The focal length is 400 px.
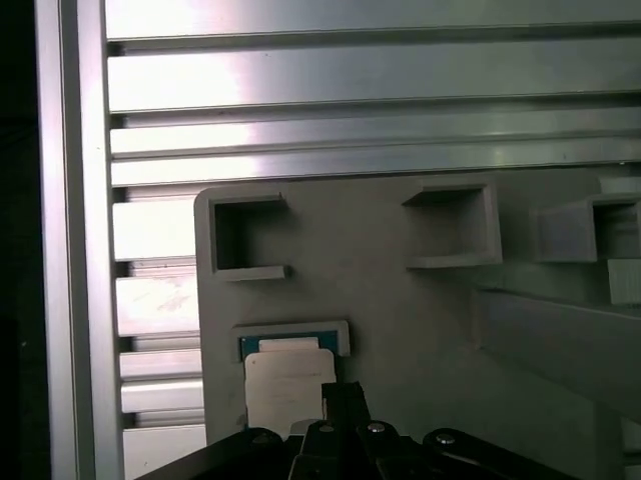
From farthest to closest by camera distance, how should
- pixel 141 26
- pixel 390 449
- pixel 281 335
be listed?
pixel 141 26, pixel 281 335, pixel 390 449

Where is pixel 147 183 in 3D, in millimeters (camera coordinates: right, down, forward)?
(-92, -33, 212)

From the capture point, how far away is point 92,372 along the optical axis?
20.8 cm

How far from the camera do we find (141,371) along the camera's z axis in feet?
0.69

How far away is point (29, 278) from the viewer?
103.1cm

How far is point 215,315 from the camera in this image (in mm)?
204

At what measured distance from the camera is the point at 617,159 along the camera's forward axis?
0.723 feet

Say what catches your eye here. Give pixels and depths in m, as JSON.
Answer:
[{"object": "cpu", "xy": [285, 384], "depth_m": 0.189}]

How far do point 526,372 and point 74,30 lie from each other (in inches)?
12.01

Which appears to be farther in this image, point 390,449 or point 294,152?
point 294,152

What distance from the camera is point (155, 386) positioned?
0.686 ft

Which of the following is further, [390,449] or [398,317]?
[398,317]

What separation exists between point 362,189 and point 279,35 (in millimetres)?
97

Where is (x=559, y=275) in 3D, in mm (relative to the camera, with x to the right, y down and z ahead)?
(129, 17, 211)

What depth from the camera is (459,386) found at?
0.679 feet

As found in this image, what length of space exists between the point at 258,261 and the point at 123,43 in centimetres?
14.2

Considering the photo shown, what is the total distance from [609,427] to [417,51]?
228mm

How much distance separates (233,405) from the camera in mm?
202
